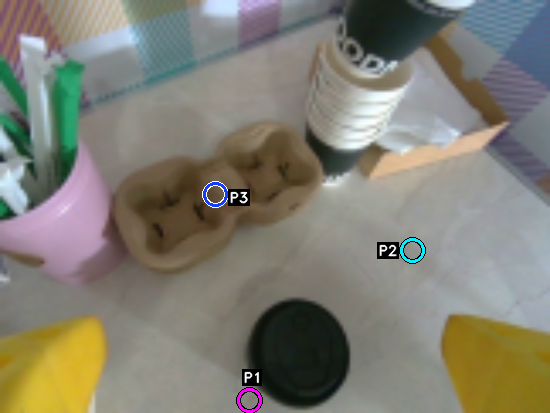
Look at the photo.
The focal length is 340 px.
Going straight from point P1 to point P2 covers 258 mm.
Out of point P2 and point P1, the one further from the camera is point P2.
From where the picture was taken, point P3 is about 345 mm away.
